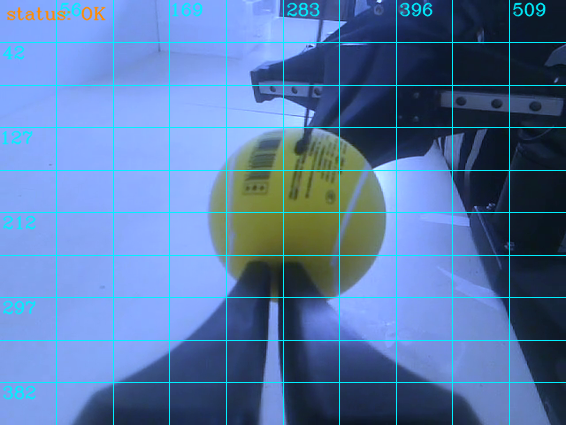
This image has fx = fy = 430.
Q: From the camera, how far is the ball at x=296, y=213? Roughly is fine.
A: 5 in.
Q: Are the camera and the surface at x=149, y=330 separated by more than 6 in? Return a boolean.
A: True
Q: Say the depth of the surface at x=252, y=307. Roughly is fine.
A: 4 in.
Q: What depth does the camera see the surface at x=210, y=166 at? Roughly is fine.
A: 23 in.
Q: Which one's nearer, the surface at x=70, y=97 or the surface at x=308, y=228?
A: The surface at x=308, y=228.
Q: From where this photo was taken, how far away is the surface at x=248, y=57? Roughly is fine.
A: 44 in.
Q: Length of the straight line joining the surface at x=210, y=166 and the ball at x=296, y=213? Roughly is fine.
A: 19 in.
